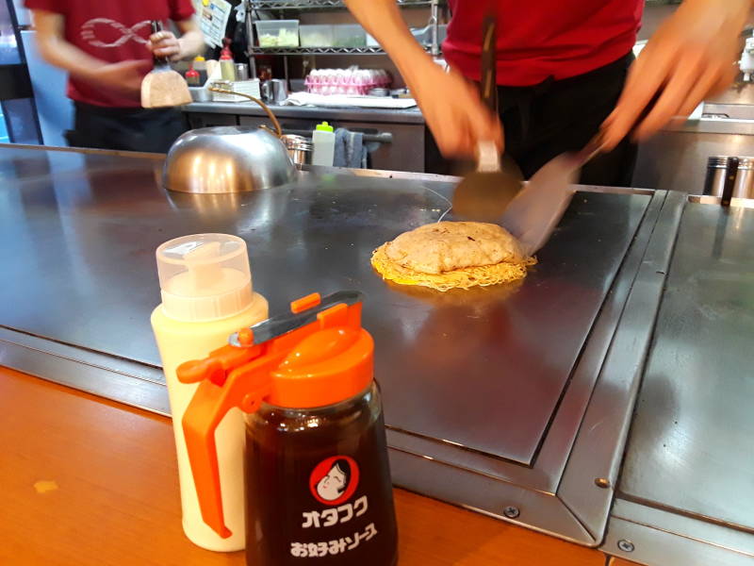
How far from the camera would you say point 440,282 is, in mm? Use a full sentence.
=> The estimated depth of point 440,282 from the camera is 914 millimeters.
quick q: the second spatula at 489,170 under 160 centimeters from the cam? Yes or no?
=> yes
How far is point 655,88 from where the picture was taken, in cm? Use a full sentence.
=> Relative to the camera, point 655,88 sits at a depth of 87.6 centimeters.
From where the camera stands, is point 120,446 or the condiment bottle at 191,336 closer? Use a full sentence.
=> Depth-wise, of point 120,446 and the condiment bottle at 191,336, the nearer is the condiment bottle at 191,336.
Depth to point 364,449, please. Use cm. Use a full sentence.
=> The camera is separated from point 364,449 by 58.0 centimeters.
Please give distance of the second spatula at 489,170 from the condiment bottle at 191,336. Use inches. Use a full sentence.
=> As the crow flies, the second spatula at 489,170 to the condiment bottle at 191,336 is 19.0 inches.
